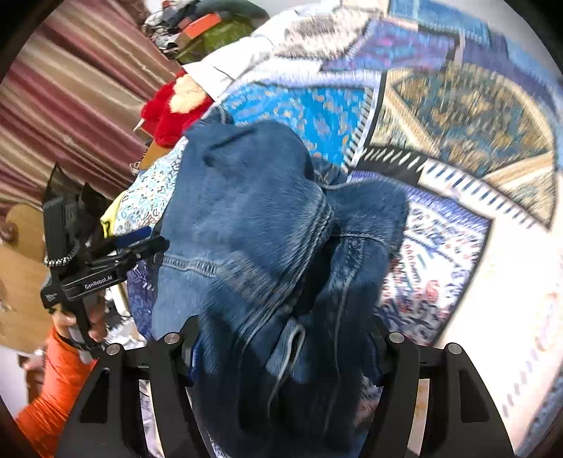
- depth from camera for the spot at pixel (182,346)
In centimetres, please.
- approx. 7.2 centimetres
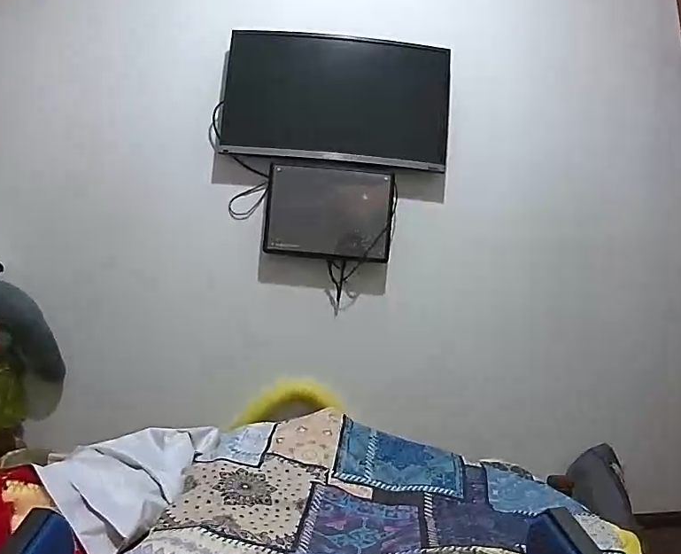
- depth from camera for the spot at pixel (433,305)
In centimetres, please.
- approx. 186.4 centimetres
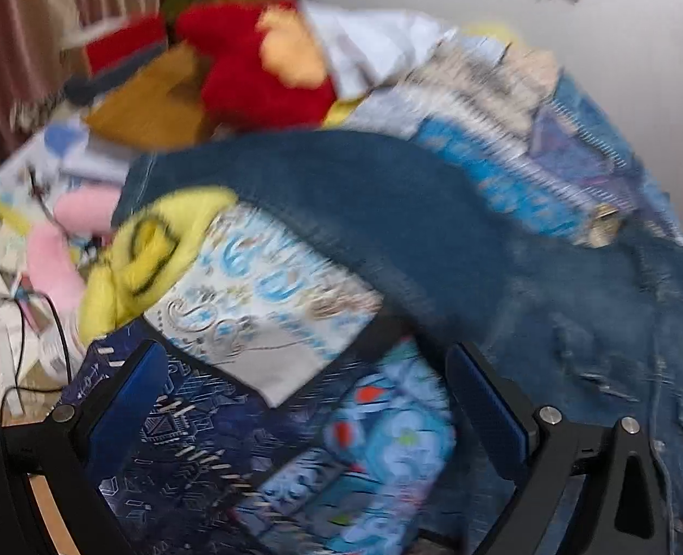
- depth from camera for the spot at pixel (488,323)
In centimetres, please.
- approx. 24.1 centimetres
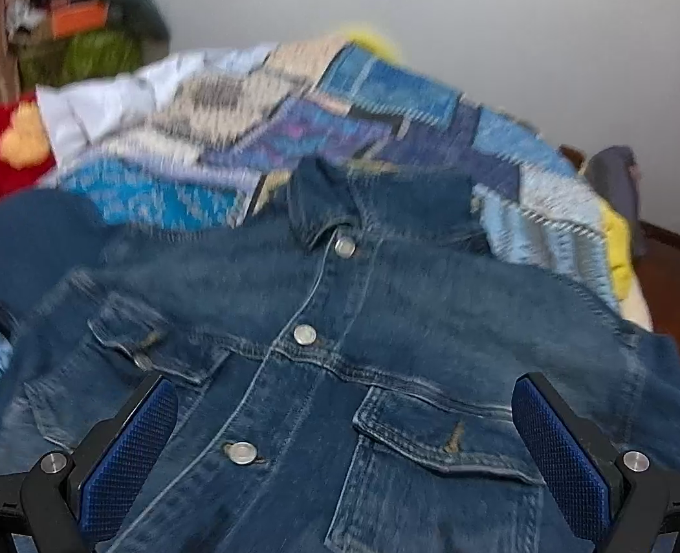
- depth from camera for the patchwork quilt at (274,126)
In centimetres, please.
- approx. 61.5 centimetres
